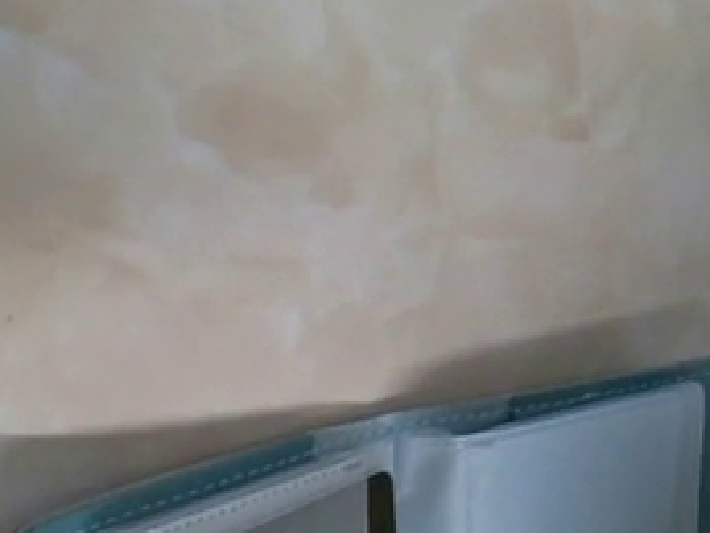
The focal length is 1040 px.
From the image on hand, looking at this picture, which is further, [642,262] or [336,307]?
[642,262]

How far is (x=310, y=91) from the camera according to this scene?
168mm

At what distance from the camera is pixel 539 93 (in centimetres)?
20.0

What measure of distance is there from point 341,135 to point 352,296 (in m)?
0.027

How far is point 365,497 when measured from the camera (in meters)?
0.171

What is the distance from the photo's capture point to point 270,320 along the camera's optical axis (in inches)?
6.63

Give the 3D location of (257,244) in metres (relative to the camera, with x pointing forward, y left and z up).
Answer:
(0.165, 0.016, 0.003)

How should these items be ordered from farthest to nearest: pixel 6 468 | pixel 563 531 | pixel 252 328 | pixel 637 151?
pixel 637 151, pixel 563 531, pixel 252 328, pixel 6 468

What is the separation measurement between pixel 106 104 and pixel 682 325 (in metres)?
0.142

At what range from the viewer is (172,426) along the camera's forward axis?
15.9 cm

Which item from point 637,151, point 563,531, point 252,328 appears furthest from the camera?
point 637,151

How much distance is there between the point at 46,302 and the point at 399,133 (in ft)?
0.223

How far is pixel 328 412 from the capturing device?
17.8 cm

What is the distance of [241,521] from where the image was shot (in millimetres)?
156

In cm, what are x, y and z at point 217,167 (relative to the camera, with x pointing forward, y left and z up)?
(15.9, 2.1, 1.5)

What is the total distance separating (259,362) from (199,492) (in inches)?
0.98

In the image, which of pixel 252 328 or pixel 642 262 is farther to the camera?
pixel 642 262

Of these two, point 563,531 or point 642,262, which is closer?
point 563,531

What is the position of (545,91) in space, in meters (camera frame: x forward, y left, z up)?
(0.201, -0.034, 0.031)

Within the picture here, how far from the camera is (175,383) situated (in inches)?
6.24

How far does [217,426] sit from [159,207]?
3.7cm

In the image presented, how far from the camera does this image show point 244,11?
0.159 m

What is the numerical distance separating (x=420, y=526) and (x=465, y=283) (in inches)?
1.77
